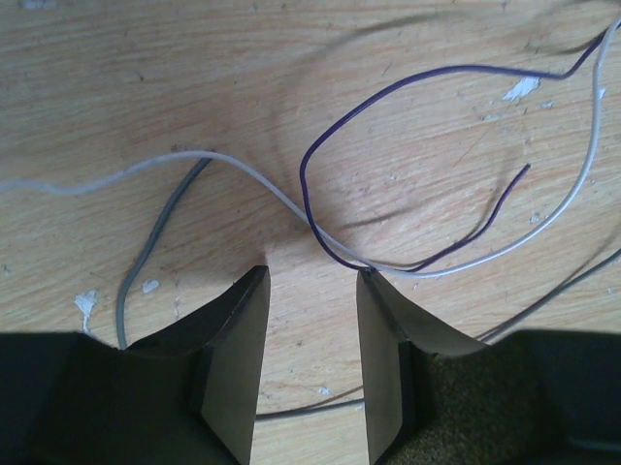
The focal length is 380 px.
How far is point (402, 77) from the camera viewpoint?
128 millimetres

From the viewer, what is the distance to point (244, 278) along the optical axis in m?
0.125

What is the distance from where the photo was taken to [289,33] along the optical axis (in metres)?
0.113

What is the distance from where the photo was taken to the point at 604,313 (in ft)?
0.735

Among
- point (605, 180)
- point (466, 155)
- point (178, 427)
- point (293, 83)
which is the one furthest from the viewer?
point (605, 180)

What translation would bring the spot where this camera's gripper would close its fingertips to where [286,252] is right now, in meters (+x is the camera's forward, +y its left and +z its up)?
(0.002, 0.003, 0.010)

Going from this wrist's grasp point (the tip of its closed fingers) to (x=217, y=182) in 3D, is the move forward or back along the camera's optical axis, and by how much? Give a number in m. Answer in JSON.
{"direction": "back", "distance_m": 0.018}

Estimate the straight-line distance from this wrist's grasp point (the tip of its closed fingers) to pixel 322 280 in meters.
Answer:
0.018

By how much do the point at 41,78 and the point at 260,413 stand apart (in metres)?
0.173

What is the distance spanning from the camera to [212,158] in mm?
117

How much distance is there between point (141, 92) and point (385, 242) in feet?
0.347

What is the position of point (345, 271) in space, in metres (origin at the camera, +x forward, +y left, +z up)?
(0.163, -0.015, -0.016)

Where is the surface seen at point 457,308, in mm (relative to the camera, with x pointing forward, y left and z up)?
(192, -74, -38)

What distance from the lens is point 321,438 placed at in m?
0.222

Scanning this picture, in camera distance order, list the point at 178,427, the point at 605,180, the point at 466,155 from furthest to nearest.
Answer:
the point at 605,180, the point at 466,155, the point at 178,427

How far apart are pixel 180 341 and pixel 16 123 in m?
0.087

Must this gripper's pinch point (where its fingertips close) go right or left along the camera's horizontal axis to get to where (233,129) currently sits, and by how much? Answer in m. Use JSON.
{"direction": "left", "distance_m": 0.019}

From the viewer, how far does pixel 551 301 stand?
20.7 centimetres

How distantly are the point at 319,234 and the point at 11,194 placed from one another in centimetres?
10.4

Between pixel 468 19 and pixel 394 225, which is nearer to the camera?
pixel 468 19

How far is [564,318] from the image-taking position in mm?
217

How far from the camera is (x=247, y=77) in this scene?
117 millimetres

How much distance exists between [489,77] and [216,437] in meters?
0.140

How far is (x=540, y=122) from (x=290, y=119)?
0.328 feet

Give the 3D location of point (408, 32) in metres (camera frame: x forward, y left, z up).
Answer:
(0.121, -0.031, 0.065)

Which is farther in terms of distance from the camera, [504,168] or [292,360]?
[292,360]

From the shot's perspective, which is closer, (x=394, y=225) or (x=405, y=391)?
(x=405, y=391)
